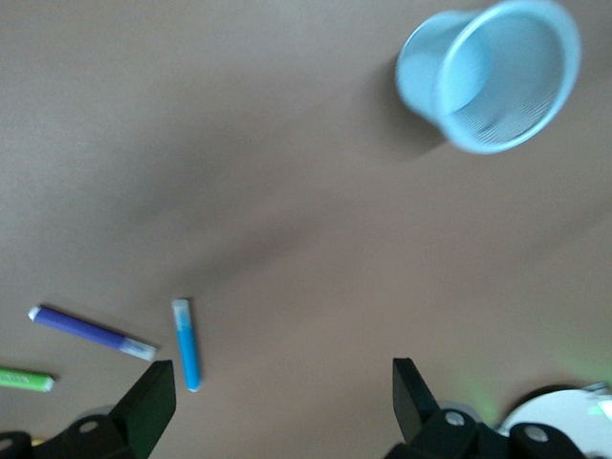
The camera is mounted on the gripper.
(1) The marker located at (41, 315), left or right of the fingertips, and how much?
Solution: 0.267 metres to the left.
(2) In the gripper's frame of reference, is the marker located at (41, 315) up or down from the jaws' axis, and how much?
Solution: 0.054 metres down.
